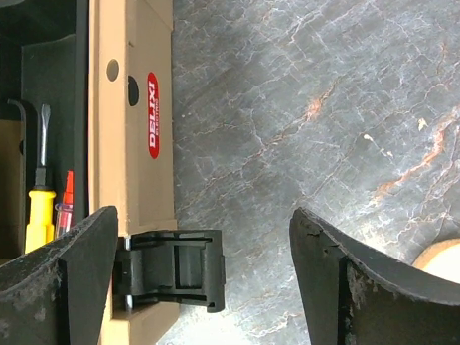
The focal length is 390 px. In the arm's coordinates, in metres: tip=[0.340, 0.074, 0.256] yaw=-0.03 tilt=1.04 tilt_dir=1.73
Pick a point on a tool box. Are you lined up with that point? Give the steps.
Tool box: pixel (14, 22)
Where the gripper would land if it went straight down: (278, 217)
Error right in the image ≈ -0.172 m
Error up in the image ≈ 0.146 m
Image right, in the arm's axes = (cos(yaw), sin(yaw)) = (cos(-0.03), sin(-0.03)) = (1.000, -0.030)
Image up, in the arm's axes = (-sin(yaw), cos(yaw)) = (0.030, 1.000)
Move = error right × image right + error up × image up = -0.172 × (1.000, -0.030) + 0.146 × (0.030, 1.000) = (-0.168, 0.151) m
New position = tip + move = (0.340, 0.074) + (-0.168, 0.151) = (0.172, 0.225) m
Length of the move = √((-0.168)² + 0.151²) = 0.226 m
Lined up (within 0.02 m)? 0.226 ≥ 0.02, so no
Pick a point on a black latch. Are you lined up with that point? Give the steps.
Black latch: pixel (177, 267)
Where the gripper would land if it went straight down: (278, 217)
Error right in the image ≈ -0.054 m
Error up in the image ≈ -0.034 m
Image right, in the arm's axes = (cos(yaw), sin(yaw)) = (cos(-0.03), sin(-0.03)) = (1.000, -0.030)
Image up, in the arm's axes = (-sin(yaw), cos(yaw)) = (0.030, 1.000)
Move = error right × image right + error up × image up = -0.054 × (1.000, -0.030) + (-0.034) × (0.030, 1.000) = (-0.055, -0.032) m
New position = tip + move = (0.340, 0.074) + (-0.055, -0.032) = (0.285, 0.042) m
Length of the move = √((-0.055)² + (-0.032)²) = 0.064 m
Lined up (within 0.02 m)? 0.064 ≥ 0.02, so no
